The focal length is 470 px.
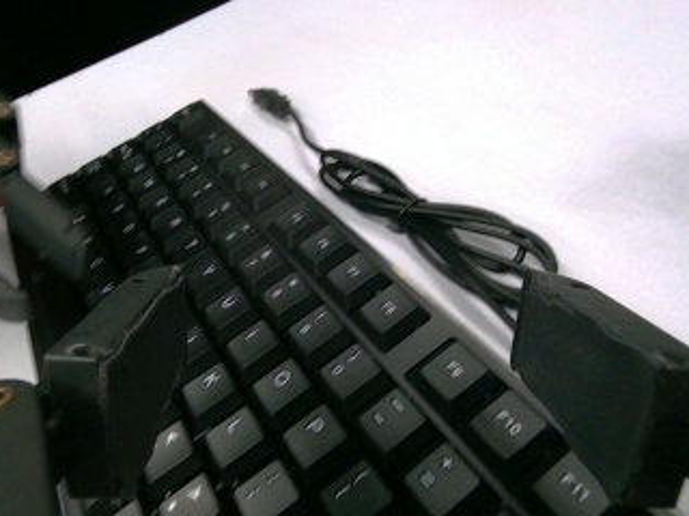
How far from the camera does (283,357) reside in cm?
14.9

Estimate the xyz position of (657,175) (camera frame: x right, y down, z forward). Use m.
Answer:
(0.125, -0.033, 0.199)

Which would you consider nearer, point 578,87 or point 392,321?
point 392,321

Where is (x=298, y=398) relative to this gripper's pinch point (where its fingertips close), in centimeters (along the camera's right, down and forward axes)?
(-1.2, 3.5, 2.3)

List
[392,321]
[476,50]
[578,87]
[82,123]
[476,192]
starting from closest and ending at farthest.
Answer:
[392,321]
[476,192]
[578,87]
[476,50]
[82,123]

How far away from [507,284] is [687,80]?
0.510 ft

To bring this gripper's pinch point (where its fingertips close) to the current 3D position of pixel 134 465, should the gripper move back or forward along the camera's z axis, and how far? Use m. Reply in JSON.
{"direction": "back", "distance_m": 0.049}

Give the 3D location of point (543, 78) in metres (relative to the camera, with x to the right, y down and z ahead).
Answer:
(0.105, -0.095, 0.257)

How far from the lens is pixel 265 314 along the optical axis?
16.3 cm

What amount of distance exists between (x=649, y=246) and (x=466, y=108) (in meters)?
0.115

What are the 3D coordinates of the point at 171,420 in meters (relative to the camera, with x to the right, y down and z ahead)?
(-0.053, 0.050, 0.139)

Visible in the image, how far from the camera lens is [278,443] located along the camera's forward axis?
5.19 inches

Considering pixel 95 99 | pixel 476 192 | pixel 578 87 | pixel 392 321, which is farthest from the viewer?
pixel 95 99

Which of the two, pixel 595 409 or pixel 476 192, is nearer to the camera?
pixel 595 409

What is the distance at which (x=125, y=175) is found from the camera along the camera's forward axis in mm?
233

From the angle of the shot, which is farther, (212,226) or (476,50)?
(476,50)

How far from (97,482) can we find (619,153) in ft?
0.740

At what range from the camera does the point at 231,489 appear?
4.86 inches

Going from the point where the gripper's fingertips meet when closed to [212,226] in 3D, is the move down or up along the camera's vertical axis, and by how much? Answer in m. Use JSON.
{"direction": "up", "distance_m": 0.020}

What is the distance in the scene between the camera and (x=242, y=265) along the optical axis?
174 mm

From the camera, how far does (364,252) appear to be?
0.555ft

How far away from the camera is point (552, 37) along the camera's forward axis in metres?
0.281

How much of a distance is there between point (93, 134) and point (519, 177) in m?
0.269

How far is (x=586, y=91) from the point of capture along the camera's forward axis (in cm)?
24.3

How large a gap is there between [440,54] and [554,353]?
252mm

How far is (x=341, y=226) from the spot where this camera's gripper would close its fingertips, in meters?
0.070

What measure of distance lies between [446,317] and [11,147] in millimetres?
172
